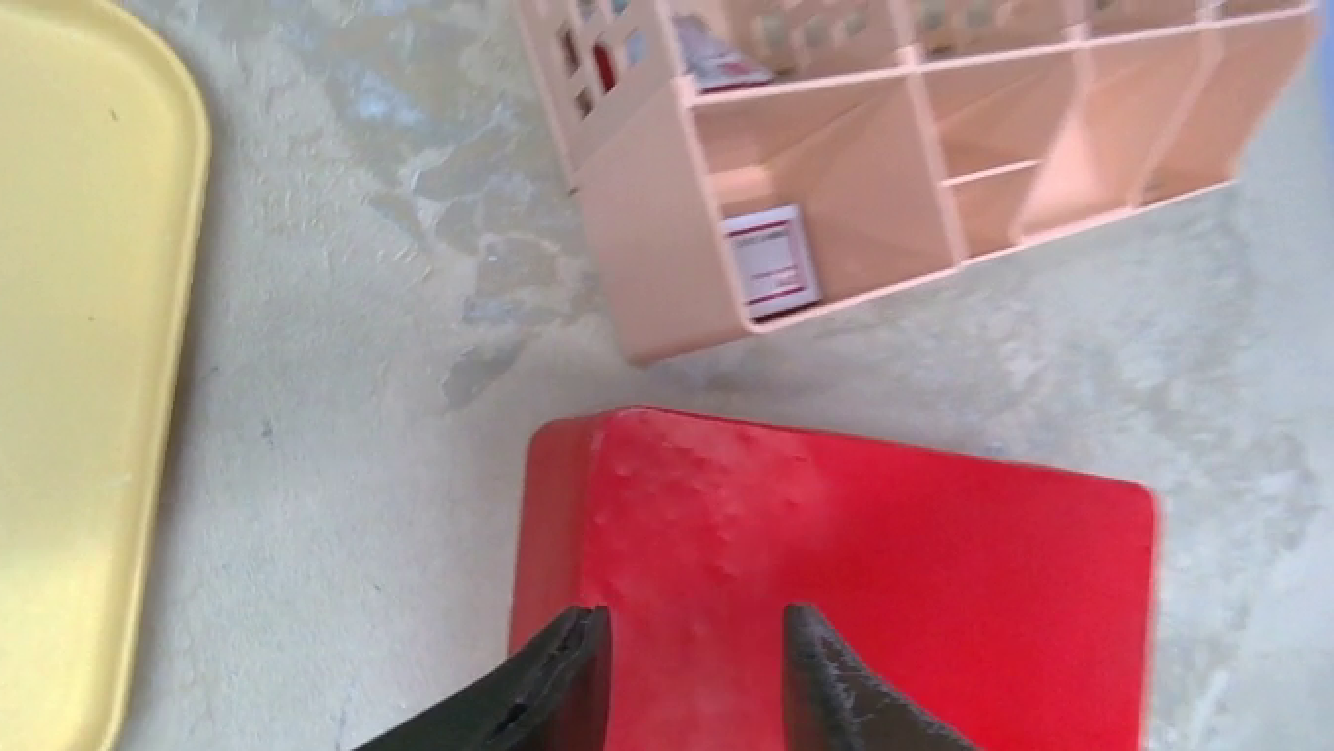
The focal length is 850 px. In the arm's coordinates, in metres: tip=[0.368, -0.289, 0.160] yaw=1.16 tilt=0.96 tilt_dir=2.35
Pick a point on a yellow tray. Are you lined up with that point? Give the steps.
Yellow tray: pixel (50, 128)
Where the gripper would land if it went straight down: (495, 568)
Gap right in the image ≈ -0.121 m
Gap up in the image ≈ 0.121 m
Image right, in the arm's axes = (cos(yaw), sin(yaw)) = (cos(1.16), sin(1.16)) = (0.399, 0.917)
Image up, in the arm's axes = (-sin(yaw), cos(yaw)) = (-0.917, 0.399)
Move = gap right × image right + gap up × image up = -0.121 × (0.399, 0.917) + 0.121 × (-0.917, 0.399) = (-0.159, -0.063) m
Goal = tip + move = (0.368, -0.289) + (-0.159, -0.063) = (0.209, -0.352) m
Distance to move = √((-0.159)² + (-0.063)²) = 0.171 m
Lined up (within 0.02 m)? 0.171 ≥ 0.02, so no
